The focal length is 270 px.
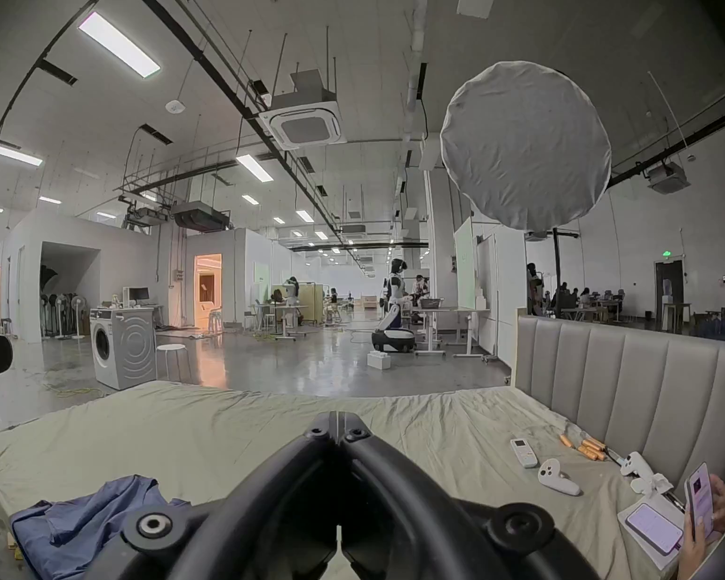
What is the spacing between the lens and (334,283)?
7.812m

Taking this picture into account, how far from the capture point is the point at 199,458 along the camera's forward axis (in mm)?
551

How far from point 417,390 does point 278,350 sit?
291.3 centimetres

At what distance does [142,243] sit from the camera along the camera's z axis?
5993 millimetres

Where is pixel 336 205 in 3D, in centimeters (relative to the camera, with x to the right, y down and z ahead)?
(-82.1, -274.9, 835.4)

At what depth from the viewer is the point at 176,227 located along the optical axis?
668.5cm

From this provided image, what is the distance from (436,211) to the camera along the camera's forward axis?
6151 millimetres

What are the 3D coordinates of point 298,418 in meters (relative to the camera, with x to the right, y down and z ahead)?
(-0.234, 0.484, 0.904)

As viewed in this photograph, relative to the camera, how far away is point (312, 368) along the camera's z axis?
11.411ft

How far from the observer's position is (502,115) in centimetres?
91.3

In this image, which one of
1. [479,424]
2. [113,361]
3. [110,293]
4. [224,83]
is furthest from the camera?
[110,293]

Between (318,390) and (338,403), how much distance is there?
1.677m

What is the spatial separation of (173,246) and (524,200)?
849.2 cm

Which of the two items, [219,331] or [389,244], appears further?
[389,244]

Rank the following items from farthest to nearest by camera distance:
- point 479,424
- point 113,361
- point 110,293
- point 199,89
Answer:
point 110,293 > point 199,89 > point 113,361 > point 479,424

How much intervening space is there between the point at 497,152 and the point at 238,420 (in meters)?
1.582

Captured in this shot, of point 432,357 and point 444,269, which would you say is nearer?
point 432,357

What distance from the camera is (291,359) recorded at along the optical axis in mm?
3979

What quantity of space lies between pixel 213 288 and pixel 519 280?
774.4 centimetres

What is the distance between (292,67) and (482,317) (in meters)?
5.659

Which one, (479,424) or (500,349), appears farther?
(500,349)

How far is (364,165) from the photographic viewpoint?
766.9 centimetres

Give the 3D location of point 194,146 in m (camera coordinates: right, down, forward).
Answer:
(-4.389, -3.935, 5.540)
